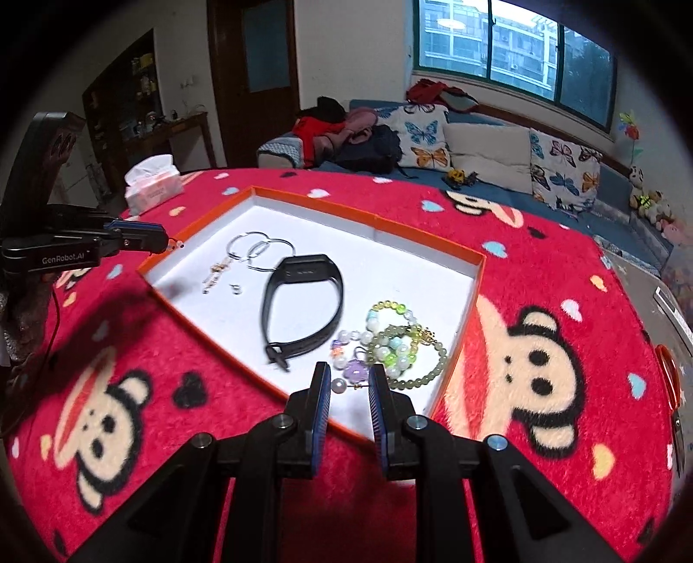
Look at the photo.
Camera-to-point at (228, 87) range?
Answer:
I'd estimate 1.694 m.
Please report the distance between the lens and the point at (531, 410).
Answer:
The camera is 0.150 m from the point at (531, 410).
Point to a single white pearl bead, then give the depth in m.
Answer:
(339, 385), 0.173 m
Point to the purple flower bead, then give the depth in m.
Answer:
(356, 371), 0.176 m
